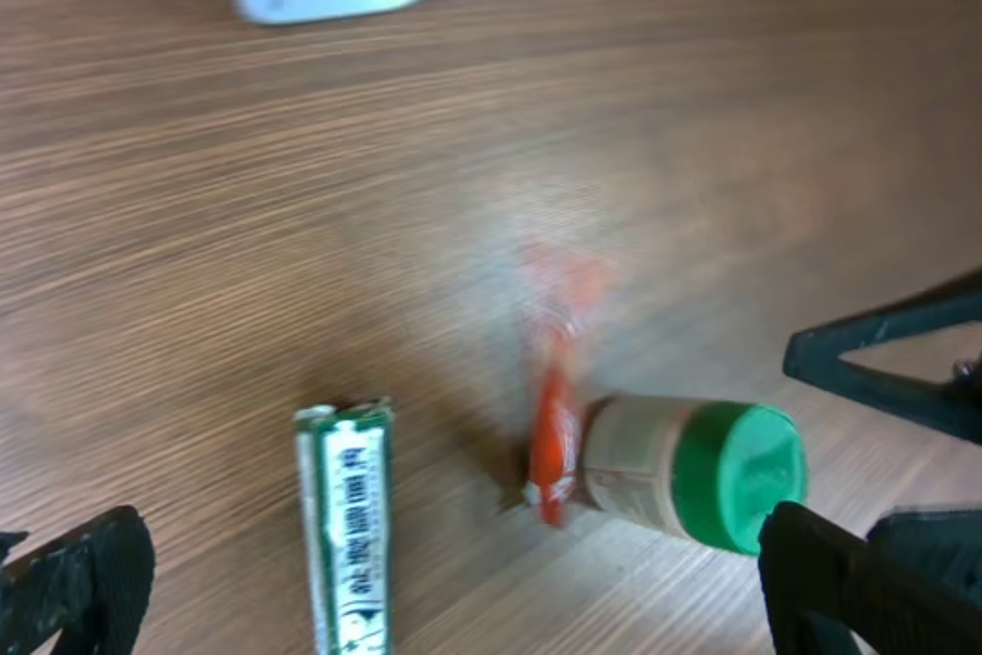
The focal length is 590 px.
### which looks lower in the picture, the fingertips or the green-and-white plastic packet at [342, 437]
the fingertips

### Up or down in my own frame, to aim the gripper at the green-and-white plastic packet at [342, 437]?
down

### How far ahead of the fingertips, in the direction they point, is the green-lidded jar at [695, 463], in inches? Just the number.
5.1

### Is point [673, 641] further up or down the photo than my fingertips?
down

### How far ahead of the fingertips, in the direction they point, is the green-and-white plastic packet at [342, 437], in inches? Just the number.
4.1

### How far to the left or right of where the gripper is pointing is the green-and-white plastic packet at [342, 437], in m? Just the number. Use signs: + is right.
-0.042

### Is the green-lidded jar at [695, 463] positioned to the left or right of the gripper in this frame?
right

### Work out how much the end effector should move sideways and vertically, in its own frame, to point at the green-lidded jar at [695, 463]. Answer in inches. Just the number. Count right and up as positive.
4.0, -3.5

